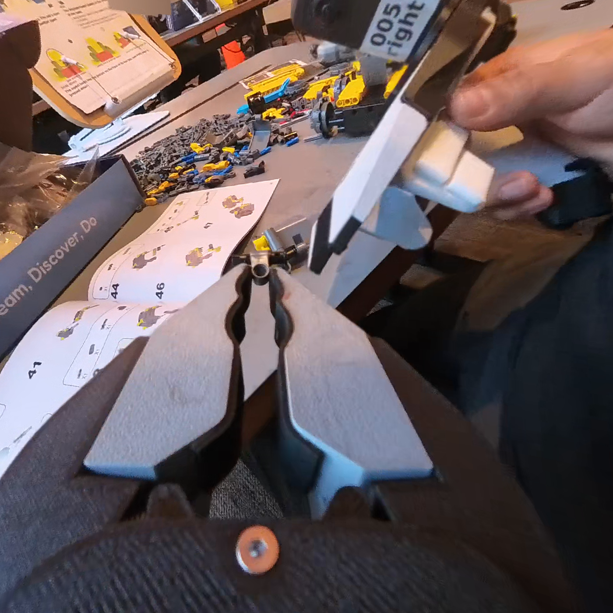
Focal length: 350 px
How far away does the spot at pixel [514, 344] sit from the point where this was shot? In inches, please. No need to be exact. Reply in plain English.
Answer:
Looks like 9 inches.
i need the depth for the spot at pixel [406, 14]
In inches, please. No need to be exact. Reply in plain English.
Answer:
Looks like 8 inches.
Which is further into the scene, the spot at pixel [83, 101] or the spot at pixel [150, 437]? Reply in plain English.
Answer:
The spot at pixel [83, 101], it's more distant.
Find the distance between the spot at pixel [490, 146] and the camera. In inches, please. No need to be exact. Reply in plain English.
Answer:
Approximately 9 inches.
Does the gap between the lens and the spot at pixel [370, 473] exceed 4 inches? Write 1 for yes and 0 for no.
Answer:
0
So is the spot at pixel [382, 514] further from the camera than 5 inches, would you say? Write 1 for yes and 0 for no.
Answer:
0
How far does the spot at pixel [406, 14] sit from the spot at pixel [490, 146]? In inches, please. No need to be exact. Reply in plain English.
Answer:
4 inches or so.
